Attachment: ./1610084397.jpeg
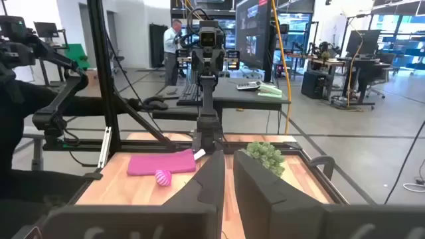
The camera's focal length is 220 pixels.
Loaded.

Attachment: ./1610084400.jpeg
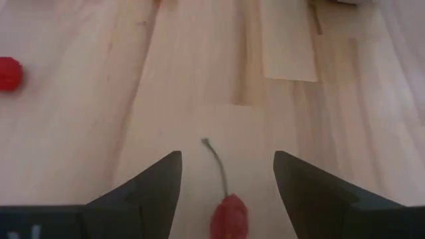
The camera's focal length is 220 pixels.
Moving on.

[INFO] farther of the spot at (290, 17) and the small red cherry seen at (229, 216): The spot at (290, 17).
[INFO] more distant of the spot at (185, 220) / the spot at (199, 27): The spot at (199, 27).
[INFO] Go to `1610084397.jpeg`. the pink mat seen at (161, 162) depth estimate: 76 cm.
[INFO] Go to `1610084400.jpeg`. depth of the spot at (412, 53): 18 cm.
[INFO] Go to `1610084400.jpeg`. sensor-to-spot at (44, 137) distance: 14 cm.
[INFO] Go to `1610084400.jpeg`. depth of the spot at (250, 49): 18 cm.
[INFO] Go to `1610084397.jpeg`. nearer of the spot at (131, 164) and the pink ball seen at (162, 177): The pink ball seen at (162, 177).
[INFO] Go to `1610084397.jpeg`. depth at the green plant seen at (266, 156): 60 cm.
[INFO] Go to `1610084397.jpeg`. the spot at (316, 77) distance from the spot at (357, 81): 74 cm.
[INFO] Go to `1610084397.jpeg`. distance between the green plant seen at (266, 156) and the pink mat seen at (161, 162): 37 cm.
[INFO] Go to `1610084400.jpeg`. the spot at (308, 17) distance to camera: 20 cm.
